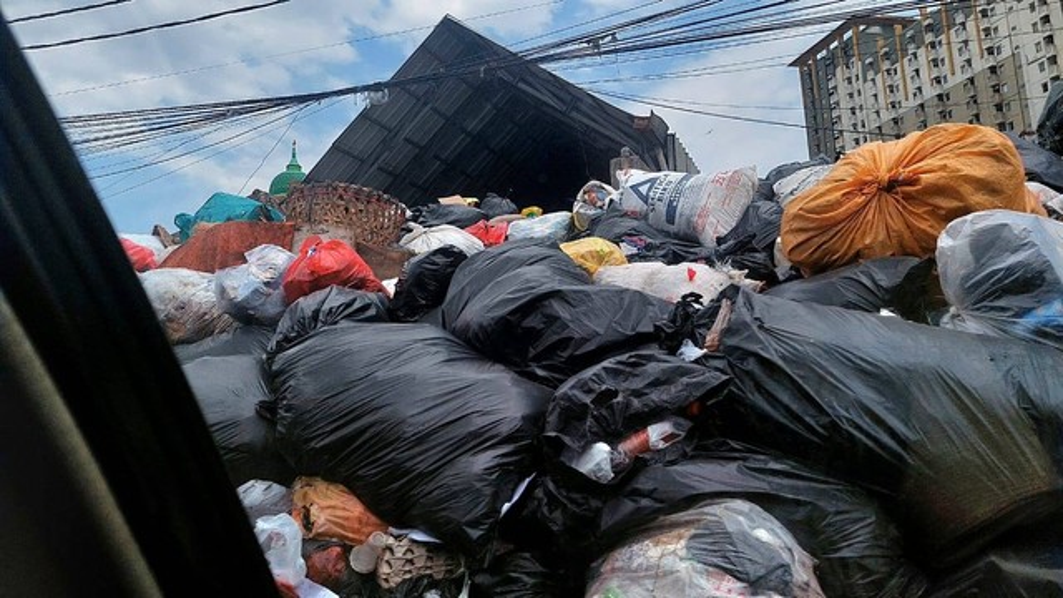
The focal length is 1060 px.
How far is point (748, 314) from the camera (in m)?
2.88
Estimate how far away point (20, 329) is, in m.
1.55
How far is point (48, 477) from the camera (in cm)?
156.7
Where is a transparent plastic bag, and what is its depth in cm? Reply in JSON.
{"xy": [185, 304], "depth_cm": 401.7}
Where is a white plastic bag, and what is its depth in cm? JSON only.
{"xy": [671, 279], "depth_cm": 368.4}
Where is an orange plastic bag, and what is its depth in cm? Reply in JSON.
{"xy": [902, 195], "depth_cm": 333.2}
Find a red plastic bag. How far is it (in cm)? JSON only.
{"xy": [328, 269], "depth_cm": 392.5}
